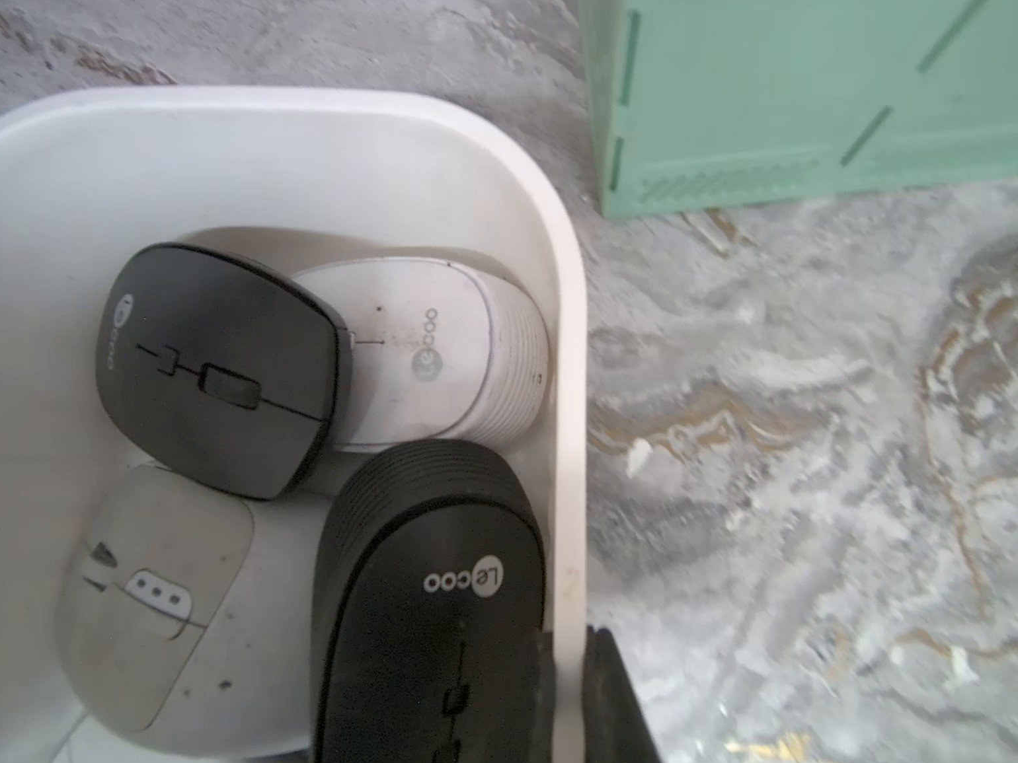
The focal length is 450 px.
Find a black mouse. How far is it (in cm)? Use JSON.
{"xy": [219, 365], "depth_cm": 11.2}
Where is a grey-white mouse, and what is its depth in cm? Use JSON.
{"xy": [151, 607], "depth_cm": 10.8}
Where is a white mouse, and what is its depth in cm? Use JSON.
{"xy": [440, 345], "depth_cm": 12.1}
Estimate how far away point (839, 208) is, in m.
0.164
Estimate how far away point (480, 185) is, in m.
0.113
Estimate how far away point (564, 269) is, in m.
0.092
